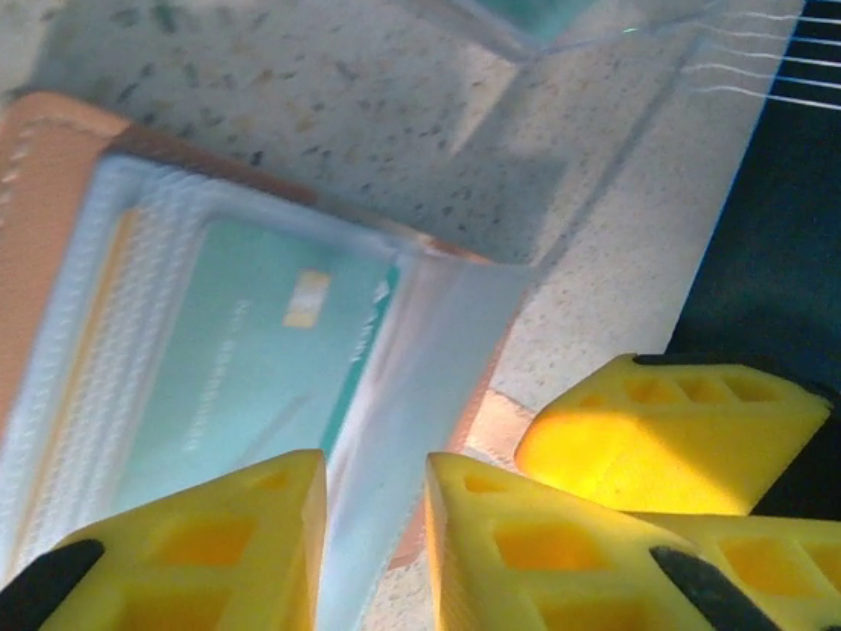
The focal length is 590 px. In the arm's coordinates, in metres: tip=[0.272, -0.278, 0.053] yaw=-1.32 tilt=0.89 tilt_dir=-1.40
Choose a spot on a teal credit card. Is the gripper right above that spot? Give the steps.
Teal credit card: at (280, 318)
Spot straight below the gripper: (218, 377)
Error right in the image ≈ 0.017 m
Error up in the image ≈ 0.005 m
Image right, in the arm's axes = (cos(yaw), sin(yaw)) = (cos(-1.32), sin(-1.32)) = (0.248, -0.969)
Image up, in the arm's axes = (-sin(yaw), cos(yaw)) = (0.969, 0.248)
Move = error right · image right + error up · image up = 0.017 · (0.248, -0.969) + 0.005 · (0.969, 0.248) = (0.009, -0.015) m
Goal = tip + move = (0.272, -0.278) + (0.009, -0.015) = (0.281, -0.293) m
Length of the move = √(0.009² + (-0.015)²) = 0.017 m
Lined up (within 0.02 m)? 0.017 < 0.02, so yes
